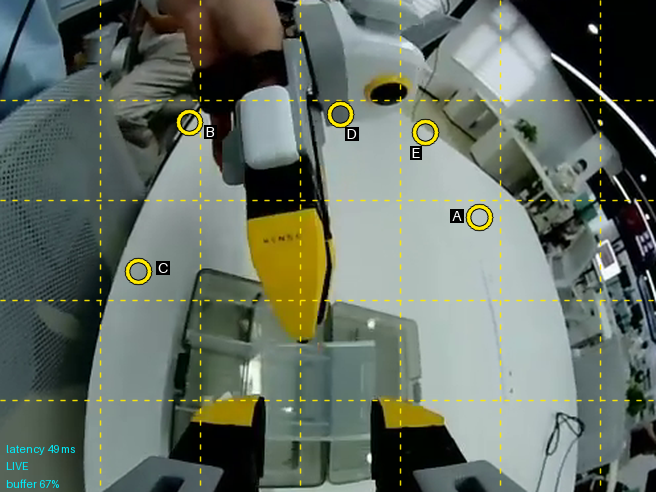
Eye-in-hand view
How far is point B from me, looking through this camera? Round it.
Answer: About 34 cm
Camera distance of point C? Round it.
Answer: About 21 cm
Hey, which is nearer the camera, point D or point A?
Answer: Point D
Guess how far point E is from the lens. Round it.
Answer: About 74 cm
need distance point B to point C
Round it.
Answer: About 24 cm
